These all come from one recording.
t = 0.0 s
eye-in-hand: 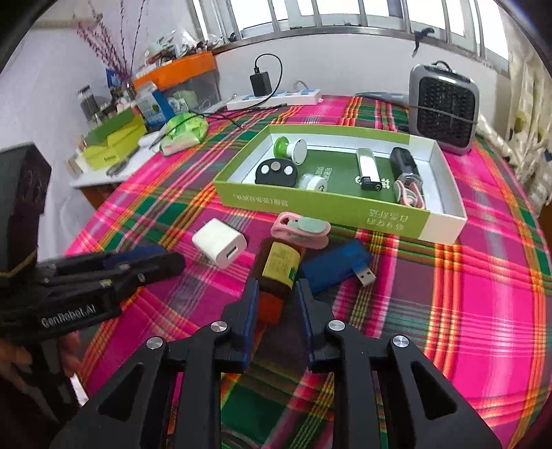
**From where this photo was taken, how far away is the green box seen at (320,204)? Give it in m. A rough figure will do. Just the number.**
0.17

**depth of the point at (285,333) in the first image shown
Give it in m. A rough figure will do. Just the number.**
0.13

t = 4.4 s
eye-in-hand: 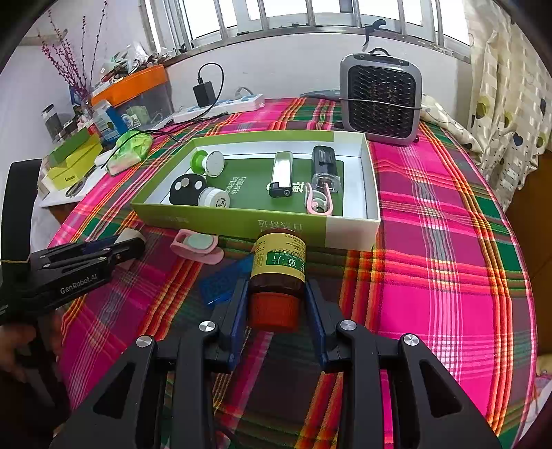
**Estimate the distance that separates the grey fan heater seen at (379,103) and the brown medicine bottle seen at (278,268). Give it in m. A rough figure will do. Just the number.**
0.26

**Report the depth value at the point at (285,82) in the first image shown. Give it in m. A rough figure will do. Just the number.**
0.59

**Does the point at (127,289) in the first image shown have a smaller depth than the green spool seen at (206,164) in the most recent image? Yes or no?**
yes

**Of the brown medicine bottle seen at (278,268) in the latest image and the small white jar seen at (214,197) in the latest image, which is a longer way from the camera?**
small white jar

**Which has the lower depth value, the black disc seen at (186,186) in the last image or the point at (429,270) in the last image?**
point at (429,270) in the last image

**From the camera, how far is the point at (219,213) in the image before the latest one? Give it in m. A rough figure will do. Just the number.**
0.23

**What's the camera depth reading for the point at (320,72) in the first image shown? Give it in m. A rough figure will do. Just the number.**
0.53

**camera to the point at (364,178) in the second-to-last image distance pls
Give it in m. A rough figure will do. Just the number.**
0.20

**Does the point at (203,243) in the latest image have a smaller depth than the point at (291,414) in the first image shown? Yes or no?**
no

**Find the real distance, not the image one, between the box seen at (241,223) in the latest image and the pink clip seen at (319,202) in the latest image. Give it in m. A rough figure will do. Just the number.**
0.07

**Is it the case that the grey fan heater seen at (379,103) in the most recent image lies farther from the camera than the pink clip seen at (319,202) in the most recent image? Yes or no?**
yes

